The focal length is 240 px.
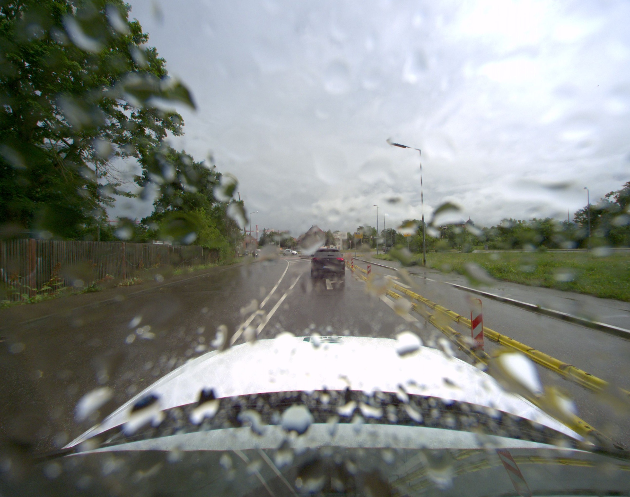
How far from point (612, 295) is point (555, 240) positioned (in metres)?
76.2

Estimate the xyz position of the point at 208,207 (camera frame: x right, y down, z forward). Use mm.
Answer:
(-13933, -4955, 29657)

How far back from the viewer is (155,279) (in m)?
13.5

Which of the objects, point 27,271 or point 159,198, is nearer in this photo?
point 27,271

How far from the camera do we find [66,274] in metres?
8.94

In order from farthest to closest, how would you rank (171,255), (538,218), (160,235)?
(538,218) > (160,235) > (171,255)

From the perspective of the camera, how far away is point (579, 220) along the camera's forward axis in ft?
178

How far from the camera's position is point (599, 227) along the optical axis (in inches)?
2013

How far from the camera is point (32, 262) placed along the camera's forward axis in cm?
783

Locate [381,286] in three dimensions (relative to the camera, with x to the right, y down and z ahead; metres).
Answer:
(2.23, 1.40, 8.51)

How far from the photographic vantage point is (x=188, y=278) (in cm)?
1384

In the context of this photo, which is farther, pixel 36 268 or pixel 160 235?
pixel 160 235

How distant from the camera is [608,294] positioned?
616 centimetres

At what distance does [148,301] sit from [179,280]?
276 cm

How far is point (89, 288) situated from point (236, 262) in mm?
20601

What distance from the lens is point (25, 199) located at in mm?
14075

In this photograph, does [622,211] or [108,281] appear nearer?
[108,281]

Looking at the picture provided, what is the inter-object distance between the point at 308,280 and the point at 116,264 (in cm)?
936

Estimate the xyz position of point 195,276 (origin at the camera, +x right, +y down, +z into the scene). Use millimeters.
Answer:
(-7767, 1817, 14782)

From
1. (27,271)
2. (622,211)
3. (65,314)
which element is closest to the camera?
(65,314)

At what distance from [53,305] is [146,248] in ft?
23.4

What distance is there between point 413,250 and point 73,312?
133 ft

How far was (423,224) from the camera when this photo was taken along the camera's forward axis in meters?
16.7
